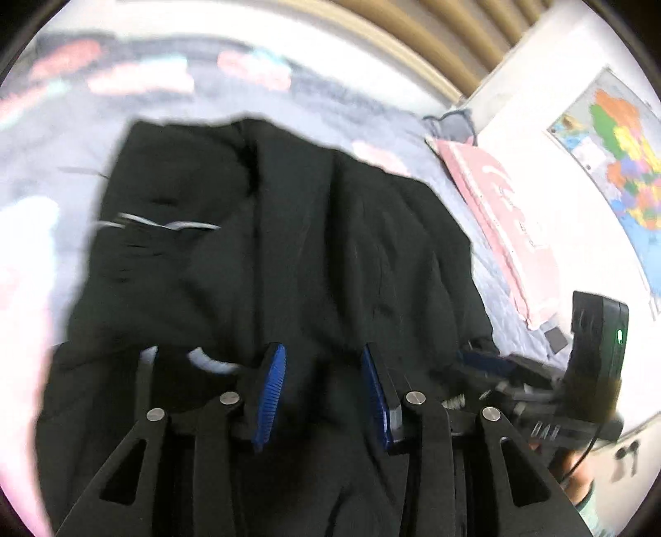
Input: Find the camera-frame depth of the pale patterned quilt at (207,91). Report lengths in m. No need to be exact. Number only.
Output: 0.35
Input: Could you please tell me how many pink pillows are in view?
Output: There is one pink pillow.
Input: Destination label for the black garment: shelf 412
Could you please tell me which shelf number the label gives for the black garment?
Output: Shelf 412
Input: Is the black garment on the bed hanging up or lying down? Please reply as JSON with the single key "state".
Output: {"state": "lying down"}
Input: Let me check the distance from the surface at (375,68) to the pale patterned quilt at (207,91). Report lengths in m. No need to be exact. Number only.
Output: 0.66
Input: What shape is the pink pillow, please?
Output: Roughly rectangular
